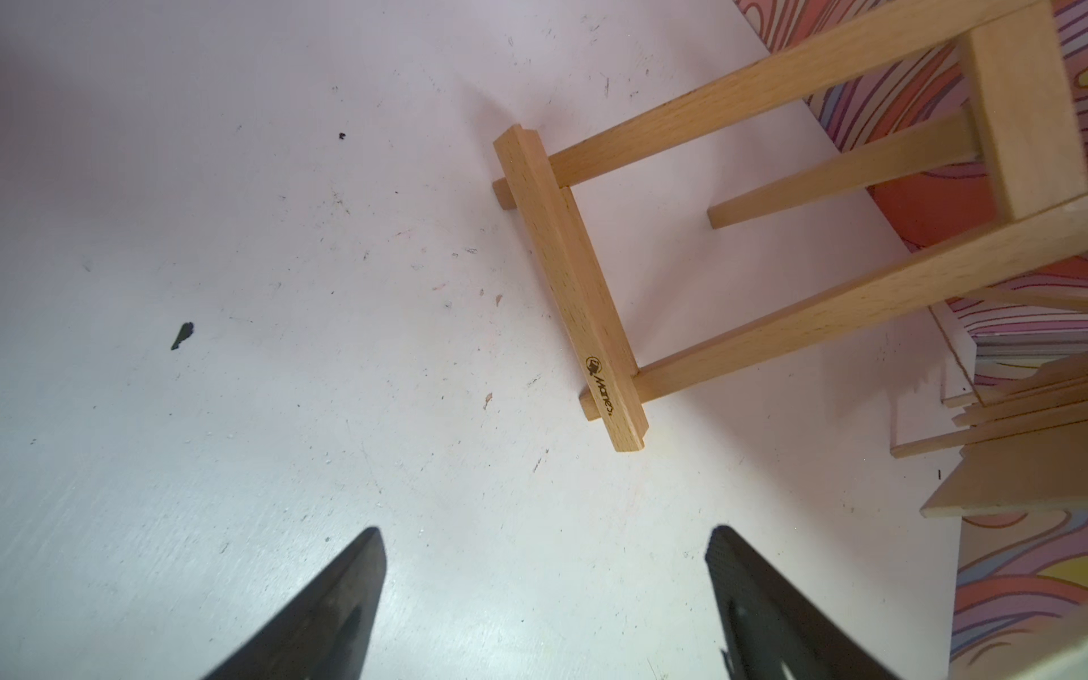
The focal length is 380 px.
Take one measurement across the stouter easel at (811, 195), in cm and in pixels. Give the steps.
True size ~ 12.5 cm
Endpoints: (757, 62), (865, 326)
Size in pixels = sqrt((865 - 757)**2 + (326 - 62)**2) = 285 px
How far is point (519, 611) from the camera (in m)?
0.243
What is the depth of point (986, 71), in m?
0.136
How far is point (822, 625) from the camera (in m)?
0.064
